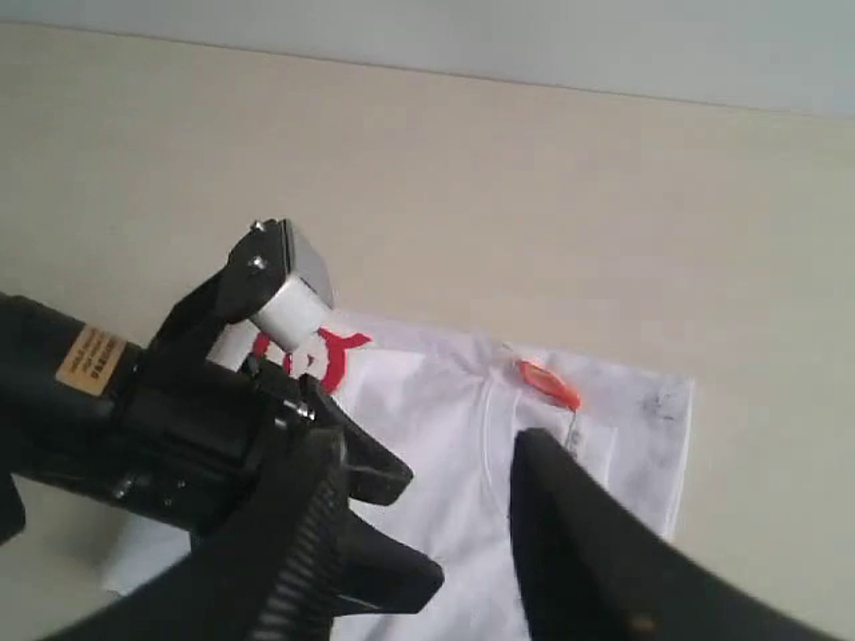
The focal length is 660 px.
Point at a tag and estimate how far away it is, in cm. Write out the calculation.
Position in the image: (547, 382)
Edges: (517, 364), (580, 404)
Apparent size = sqrt((580 - 517)**2 + (404 - 364)**2) = 75 px
True size ~ 5.2 cm
Distance from the camera = focal length * true size / apparent size = 660 * 5.2 / 75 = 45.8 cm
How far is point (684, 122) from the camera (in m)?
0.552
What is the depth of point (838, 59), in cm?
45.9
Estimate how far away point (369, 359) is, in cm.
48.0
